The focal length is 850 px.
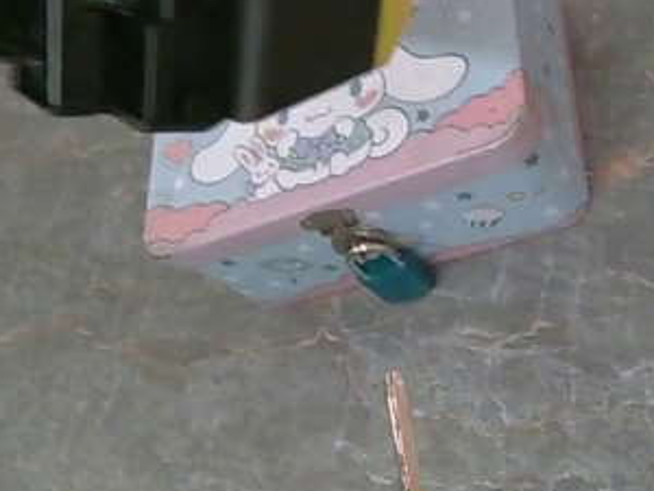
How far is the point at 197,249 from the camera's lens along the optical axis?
354mm

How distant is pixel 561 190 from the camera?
1.044ft

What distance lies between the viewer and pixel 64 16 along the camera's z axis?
178 millimetres

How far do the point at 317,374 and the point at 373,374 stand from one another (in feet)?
0.101

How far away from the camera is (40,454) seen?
0.473 m

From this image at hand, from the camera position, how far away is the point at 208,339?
1.423 feet

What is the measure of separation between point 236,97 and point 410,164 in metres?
0.117

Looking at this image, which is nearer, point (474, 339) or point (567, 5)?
point (474, 339)

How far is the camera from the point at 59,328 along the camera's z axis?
0.506 m

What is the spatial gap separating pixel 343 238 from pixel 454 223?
0.044m

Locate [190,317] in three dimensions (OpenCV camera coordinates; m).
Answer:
(-0.068, 0.037, 0.447)

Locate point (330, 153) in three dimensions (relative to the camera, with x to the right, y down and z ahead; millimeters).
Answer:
(2, -34, 326)

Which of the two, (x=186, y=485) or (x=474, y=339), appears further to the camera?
(x=186, y=485)

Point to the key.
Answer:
(410, 472)

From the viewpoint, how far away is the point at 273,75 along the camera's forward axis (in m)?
0.193

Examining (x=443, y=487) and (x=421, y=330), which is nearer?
(x=443, y=487)

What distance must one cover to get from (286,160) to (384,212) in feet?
0.146

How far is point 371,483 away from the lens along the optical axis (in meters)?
0.346
